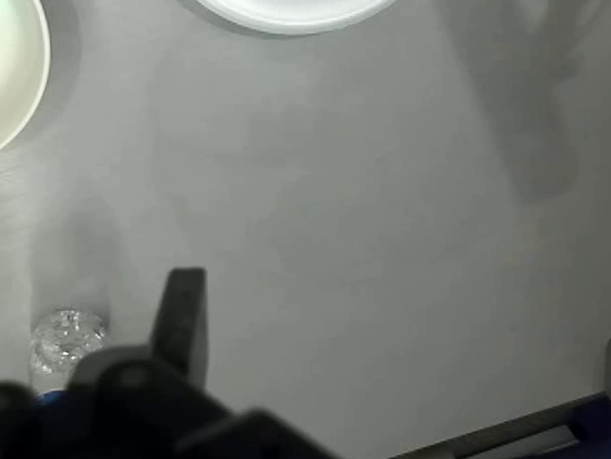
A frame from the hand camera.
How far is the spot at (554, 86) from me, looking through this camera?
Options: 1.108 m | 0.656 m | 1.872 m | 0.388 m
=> 0.656 m
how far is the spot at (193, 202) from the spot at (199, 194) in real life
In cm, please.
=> 0.8 cm
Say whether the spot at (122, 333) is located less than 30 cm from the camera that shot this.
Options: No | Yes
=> No
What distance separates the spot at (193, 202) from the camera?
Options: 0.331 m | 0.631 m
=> 0.631 m
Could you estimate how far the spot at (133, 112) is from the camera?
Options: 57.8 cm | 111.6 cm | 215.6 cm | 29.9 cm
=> 57.8 cm
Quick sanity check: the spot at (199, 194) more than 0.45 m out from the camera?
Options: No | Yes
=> Yes
